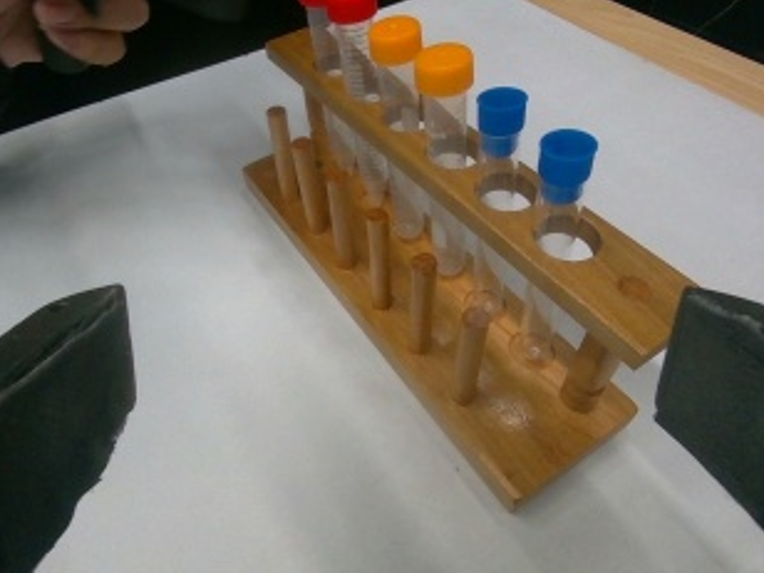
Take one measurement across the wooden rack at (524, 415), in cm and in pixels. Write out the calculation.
Actual size ≈ 23.9 cm
Edge pixels: (266, 160), (631, 416)
Size in the image = √((631 − 266)² + (416 − 160)²) = 446 px
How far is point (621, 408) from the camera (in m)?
0.216
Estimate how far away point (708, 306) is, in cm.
7.2
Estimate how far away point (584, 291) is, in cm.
16.9
